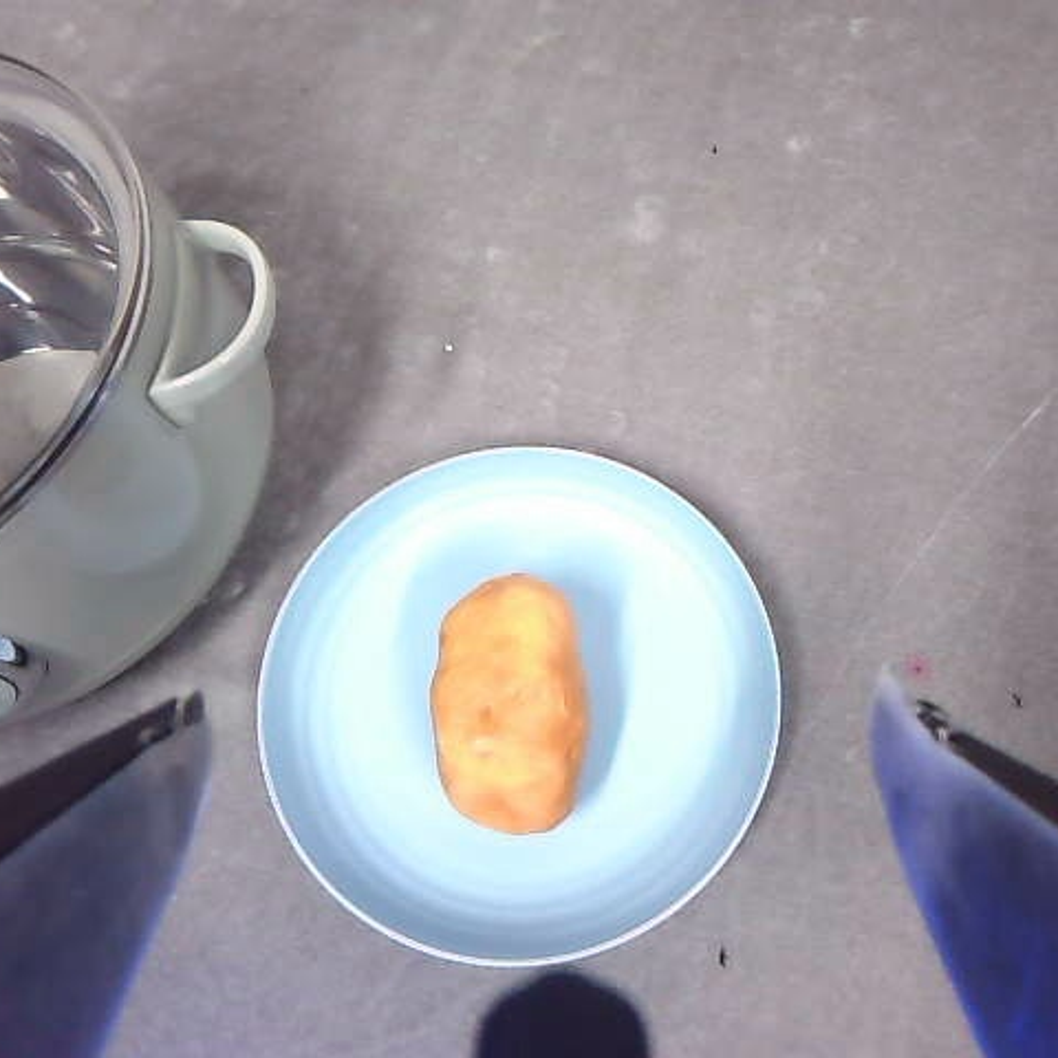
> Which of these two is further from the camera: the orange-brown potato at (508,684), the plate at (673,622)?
The plate lies farther out.
